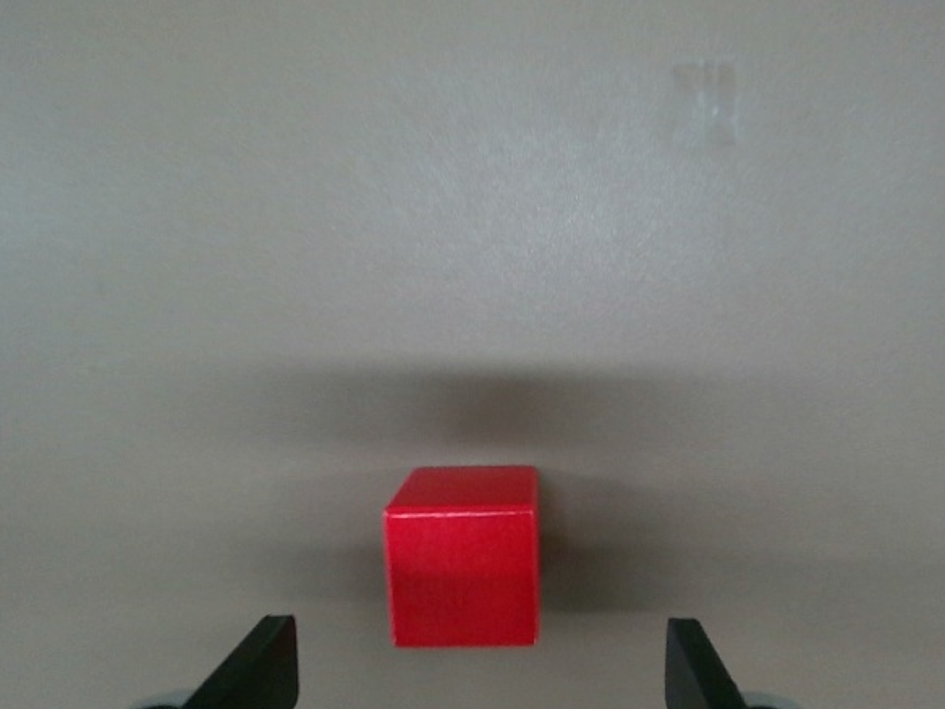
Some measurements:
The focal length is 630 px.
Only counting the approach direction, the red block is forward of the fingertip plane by 35 mm.
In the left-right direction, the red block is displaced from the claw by 9 mm to the left.
